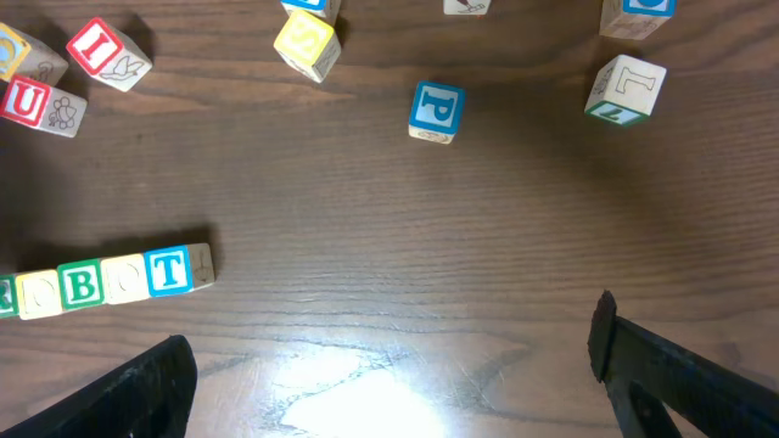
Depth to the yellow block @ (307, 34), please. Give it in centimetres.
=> 25.2
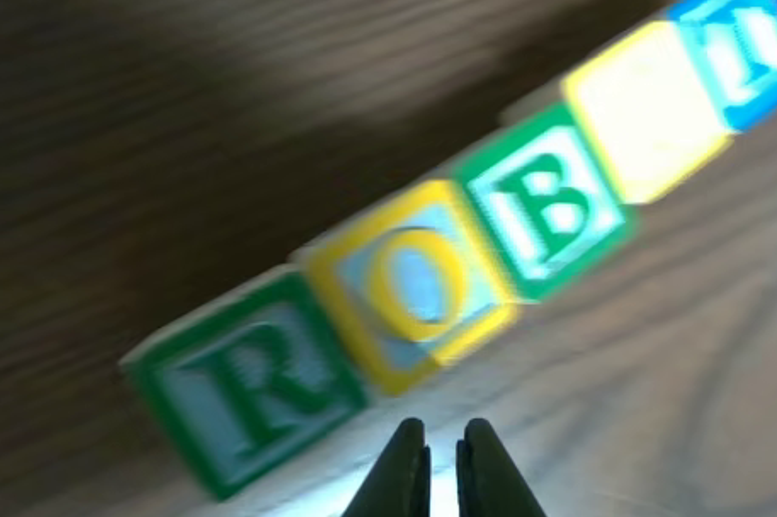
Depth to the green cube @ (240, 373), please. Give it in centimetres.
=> 8.8
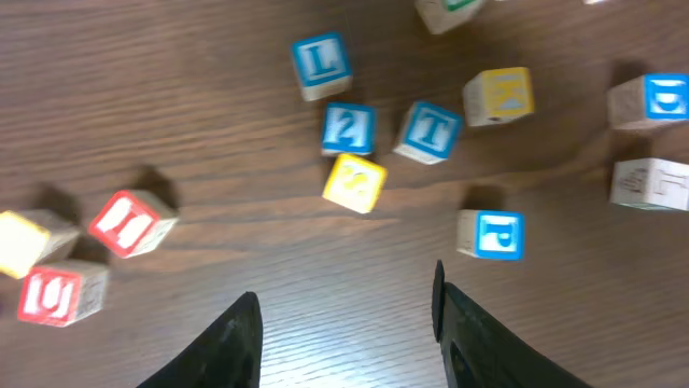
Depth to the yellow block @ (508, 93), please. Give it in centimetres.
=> 22.3
